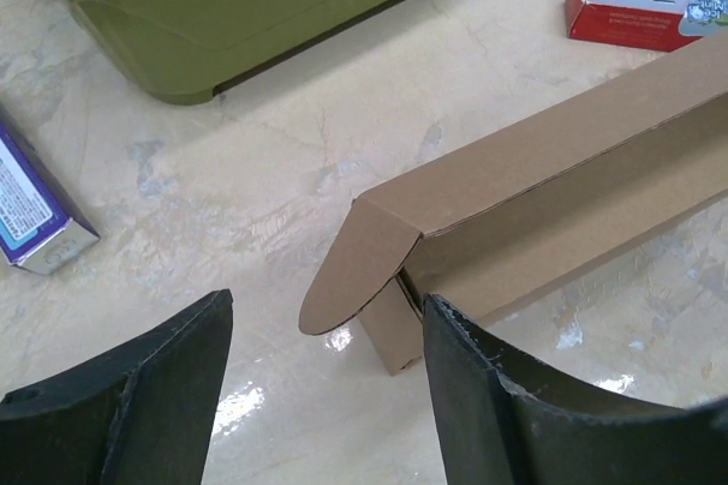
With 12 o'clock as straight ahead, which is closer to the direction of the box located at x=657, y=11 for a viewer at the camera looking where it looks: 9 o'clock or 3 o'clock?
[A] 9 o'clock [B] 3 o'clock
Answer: [B] 3 o'clock
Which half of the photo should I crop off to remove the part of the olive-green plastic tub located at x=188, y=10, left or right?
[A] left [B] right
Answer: [A] left
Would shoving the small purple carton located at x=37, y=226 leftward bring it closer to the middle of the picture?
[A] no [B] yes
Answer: [A] no
